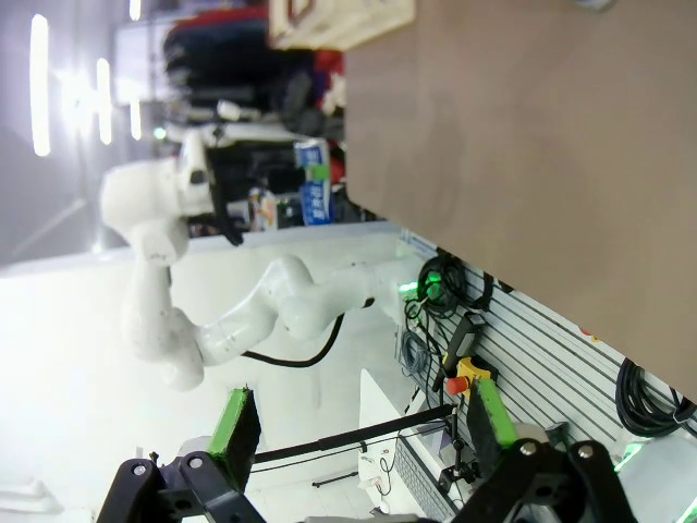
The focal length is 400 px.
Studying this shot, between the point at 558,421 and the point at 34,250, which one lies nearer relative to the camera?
the point at 558,421

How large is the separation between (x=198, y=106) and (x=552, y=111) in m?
1.574

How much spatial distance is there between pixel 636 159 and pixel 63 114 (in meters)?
2.170

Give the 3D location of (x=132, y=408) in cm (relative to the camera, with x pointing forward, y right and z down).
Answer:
(155.3, -102.1, 63.4)

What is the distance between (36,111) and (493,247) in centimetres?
214.1

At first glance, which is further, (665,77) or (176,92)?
(176,92)

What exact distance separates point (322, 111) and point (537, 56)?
1.232 meters

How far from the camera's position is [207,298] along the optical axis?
1.498 metres

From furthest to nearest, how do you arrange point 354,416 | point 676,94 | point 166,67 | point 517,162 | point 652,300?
point 354,416 → point 166,67 → point 517,162 → point 652,300 → point 676,94

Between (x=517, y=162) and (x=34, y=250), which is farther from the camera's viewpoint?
(x=34, y=250)

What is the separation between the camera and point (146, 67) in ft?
4.844

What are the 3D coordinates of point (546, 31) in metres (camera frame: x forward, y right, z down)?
(0.375, 0.229, -0.286)

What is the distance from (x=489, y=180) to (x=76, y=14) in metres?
2.126

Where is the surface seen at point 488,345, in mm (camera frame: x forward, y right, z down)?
(759, 270, 153)

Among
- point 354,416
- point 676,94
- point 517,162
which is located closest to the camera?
point 676,94

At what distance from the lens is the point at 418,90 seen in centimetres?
65.0

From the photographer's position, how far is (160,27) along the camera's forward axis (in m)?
1.433

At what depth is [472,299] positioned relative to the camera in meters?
0.782

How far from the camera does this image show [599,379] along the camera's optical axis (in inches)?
19.88

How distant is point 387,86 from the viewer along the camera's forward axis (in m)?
0.741

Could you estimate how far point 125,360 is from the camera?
1485 mm

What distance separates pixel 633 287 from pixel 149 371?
5.653ft

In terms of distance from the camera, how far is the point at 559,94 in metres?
0.385
